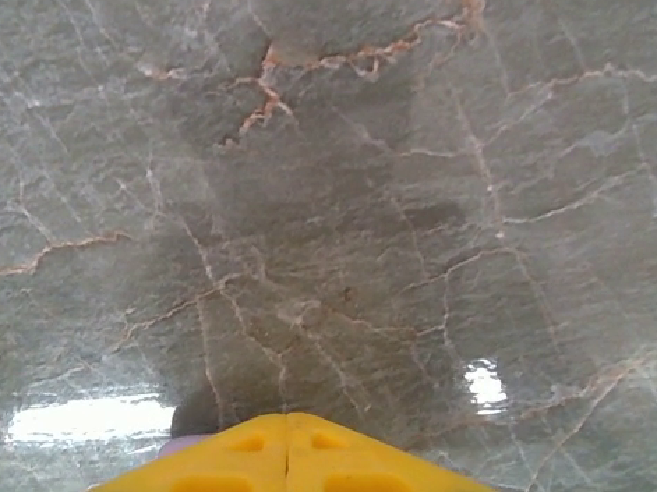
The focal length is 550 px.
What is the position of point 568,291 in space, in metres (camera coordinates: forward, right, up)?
(0.091, 0.038, -0.007)

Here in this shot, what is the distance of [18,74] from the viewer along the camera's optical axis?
78 mm

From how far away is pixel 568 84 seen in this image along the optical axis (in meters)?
0.081

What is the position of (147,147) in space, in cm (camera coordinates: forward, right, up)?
(8.1, -2.8, 1.5)

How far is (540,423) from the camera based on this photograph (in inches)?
3.85

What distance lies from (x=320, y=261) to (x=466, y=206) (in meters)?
0.024

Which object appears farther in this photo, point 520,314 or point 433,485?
point 520,314

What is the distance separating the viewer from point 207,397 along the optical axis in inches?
3.72

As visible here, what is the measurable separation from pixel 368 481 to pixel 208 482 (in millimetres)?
21

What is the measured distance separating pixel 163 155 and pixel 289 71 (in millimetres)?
23

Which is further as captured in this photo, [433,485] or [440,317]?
[440,317]

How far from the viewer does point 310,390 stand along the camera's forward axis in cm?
9.5

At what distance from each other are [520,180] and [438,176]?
0.041ft

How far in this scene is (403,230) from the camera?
87 millimetres

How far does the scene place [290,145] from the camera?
82 millimetres

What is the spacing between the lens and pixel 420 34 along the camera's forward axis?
78 millimetres

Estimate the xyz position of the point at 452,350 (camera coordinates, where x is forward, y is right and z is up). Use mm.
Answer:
(93, 21, -17)

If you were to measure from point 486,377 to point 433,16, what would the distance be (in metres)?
0.059

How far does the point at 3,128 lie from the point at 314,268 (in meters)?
0.053

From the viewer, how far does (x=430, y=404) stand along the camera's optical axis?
0.315ft
